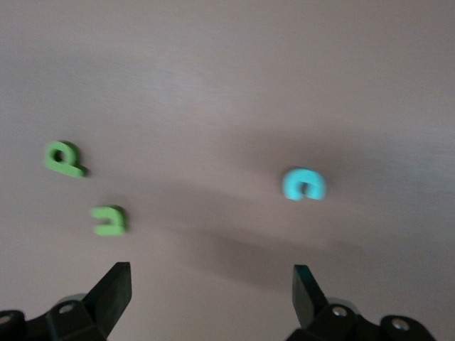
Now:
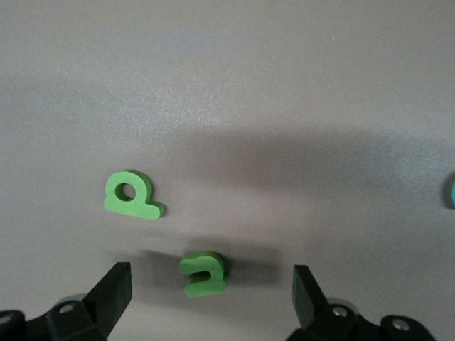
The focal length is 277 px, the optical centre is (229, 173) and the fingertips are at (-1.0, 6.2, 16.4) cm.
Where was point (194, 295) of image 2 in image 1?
[101, 234]
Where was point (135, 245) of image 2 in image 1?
[60, 193]
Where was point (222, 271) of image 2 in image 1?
[121, 219]
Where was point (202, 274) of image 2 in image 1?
[107, 220]
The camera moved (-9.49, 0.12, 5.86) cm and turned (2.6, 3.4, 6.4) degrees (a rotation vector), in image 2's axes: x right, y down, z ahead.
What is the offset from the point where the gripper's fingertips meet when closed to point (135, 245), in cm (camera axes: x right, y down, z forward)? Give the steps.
In image 1: (60, 193)
Lens distortion: small
With the camera's turn undone = (60, 193) rotated by (-2.6, -3.4, -6.4) degrees = (40, 227)
Parallax in x = 40 - 135 = -95 px
Pixels from centre = 40 - 229 = -189 px
Depth = (focal length · move right - pixels from centre · move ahead) / parallax = (277 · (-9.49) - (-189) · 5.86) / (-95) = (-2628.73 - (-1107.54)) / (-95) = -1521.19 / (-95) = 16.0 cm
Right of the camera = (x - centre x) · depth / focal length = (135 - 229) · 16.0 / 277 = -5.4 cm
Down from the camera = (y - centre y) · depth / focal length = (245 - 173) · 16.0 / 277 = 4.2 cm
From the fingertips = (right, down, depth) - fingertips = (-5.4, 4.2, 16.0) - (-1.0, 6.2, 16.4) = (-4.4, -2.0, -0.4) cm
Between the fingers? no
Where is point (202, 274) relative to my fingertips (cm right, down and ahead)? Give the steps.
In image 1: (107, 220)
Lens distortion: small
With the camera's turn undone = (107, 220) rotated by (-2.6, -3.4, -6.4) degrees = (93, 249)
Parallax in x = 93 - 202 = -109 px
Pixels from centre = 93 - 229 = -136 px
Depth = (focal length · move right - pixels from centre · move ahead) / parallax = (277 · (-9.49) - (-136) · 5.86) / (-109) = (-2628.73 - (-796.96)) / (-109) = -1831.77 / (-109) = 16.8 cm
Right of the camera = (x - centre x) · depth / focal length = (202 - 229) · 16.8 / 277 = -1.6 cm
Down from the camera = (y - centre y) · depth / focal length = (274 - 173) · 16.8 / 277 = 6.1 cm
From the fingertips = (right, down, depth) - fingertips = (-1.6, 6.1, 16.8) - (-1.0, 6.2, 16.4) = (-0.6, -0.1, 0.4) cm
Between the fingers? yes
